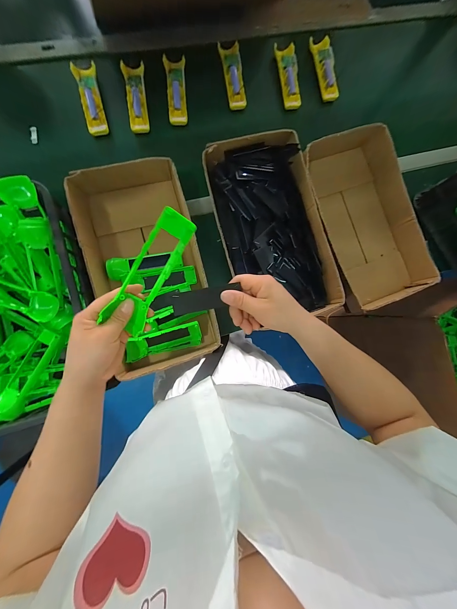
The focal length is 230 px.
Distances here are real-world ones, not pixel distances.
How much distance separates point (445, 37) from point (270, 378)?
52.23 inches

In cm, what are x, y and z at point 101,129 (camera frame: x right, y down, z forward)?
(-30.6, -42.0, 56.4)

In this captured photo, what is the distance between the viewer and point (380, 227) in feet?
2.04

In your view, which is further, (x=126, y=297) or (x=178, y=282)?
(x=178, y=282)

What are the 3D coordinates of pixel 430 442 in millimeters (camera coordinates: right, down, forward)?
(192, 131, 223)

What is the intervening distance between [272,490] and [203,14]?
996 millimetres

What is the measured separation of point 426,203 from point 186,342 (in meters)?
0.71

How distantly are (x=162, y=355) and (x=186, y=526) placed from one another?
1.304ft

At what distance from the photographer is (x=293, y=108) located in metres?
0.64

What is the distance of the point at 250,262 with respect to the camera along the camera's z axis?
53.7 cm

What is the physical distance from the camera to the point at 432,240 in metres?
0.64

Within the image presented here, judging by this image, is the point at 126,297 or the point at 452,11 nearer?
the point at 126,297

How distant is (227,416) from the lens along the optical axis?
0.24 m

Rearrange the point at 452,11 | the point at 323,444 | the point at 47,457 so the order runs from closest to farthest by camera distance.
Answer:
the point at 323,444 < the point at 47,457 < the point at 452,11

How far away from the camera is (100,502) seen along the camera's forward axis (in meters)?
0.21

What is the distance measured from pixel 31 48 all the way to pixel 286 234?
0.76 meters

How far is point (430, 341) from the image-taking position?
0.62 metres

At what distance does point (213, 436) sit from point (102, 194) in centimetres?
52.8

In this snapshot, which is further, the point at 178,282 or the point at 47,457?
the point at 178,282

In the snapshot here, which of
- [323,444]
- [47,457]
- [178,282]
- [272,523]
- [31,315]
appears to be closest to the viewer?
[272,523]

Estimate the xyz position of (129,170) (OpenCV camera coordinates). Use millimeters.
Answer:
(-217, -292, 511)

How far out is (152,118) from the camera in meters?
0.59

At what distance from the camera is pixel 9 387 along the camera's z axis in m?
0.43
